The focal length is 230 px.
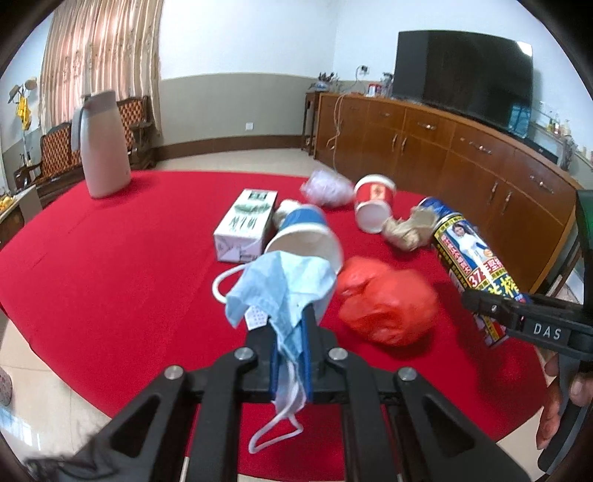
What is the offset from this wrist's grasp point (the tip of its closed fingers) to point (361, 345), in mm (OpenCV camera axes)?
(63, 45, 48)

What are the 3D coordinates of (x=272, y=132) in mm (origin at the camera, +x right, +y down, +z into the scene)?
(-209, -1459, 2460)

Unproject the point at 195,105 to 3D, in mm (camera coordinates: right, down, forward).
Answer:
(-1027, -1613, 1925)

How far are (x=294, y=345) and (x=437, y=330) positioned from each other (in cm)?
17.8

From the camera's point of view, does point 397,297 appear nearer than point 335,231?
Yes

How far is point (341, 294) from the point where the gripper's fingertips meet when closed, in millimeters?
88

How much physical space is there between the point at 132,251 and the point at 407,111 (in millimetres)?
1545

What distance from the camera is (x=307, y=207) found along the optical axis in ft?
0.876

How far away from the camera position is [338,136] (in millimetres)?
1818

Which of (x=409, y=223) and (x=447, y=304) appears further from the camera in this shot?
(x=409, y=223)

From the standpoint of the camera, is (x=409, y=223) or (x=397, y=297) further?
(x=409, y=223)

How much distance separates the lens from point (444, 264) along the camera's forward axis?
0.608ft

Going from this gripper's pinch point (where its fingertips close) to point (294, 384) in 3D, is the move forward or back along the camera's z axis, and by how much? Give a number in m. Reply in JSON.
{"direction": "back", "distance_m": 0.037}

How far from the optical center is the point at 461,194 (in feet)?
3.010

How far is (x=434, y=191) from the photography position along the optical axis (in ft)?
3.561

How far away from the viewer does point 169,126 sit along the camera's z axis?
194.9cm

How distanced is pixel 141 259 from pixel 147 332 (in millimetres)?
116

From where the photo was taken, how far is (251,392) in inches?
2.58

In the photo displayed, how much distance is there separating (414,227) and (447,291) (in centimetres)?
10.4

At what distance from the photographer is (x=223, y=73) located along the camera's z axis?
5.919 feet

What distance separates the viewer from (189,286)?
0.727 ft

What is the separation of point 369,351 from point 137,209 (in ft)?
1.405

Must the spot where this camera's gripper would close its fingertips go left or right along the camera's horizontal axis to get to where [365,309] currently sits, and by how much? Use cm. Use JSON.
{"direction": "right", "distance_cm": 6.0}

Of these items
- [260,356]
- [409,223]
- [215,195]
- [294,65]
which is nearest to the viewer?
[260,356]

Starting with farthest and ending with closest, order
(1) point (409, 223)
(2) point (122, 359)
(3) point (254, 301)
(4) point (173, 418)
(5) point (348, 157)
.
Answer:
1. (5) point (348, 157)
2. (1) point (409, 223)
3. (2) point (122, 359)
4. (3) point (254, 301)
5. (4) point (173, 418)

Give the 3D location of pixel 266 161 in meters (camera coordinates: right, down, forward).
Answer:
(-0.233, -0.922, 2.139)

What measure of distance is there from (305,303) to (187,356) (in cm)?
11.9
